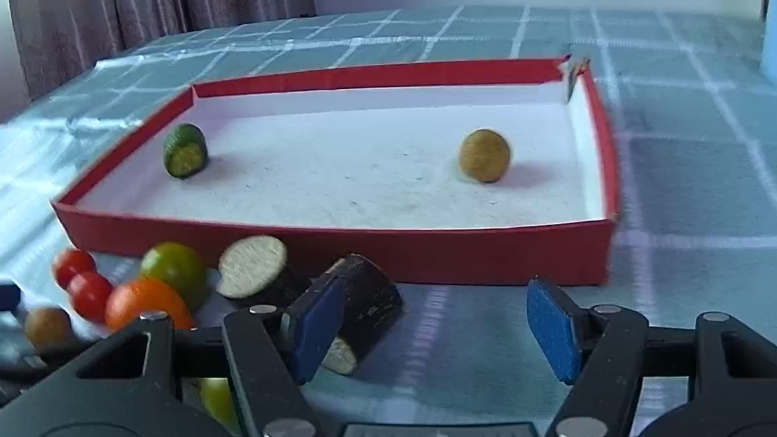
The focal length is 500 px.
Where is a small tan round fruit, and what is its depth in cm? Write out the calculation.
Position in the image: (483, 150)
Opposite edges: (461, 144), (507, 167)
Size in pixels = √((507 - 461)² + (167 - 144)²) = 51 px
Physical size ≈ 2.8 cm
Depth = focal length × physical size / size in pixels = 500 × 2.8 / 51 = 27.5 cm
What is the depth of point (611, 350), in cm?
7.7
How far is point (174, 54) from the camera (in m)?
0.615
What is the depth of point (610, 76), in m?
0.405
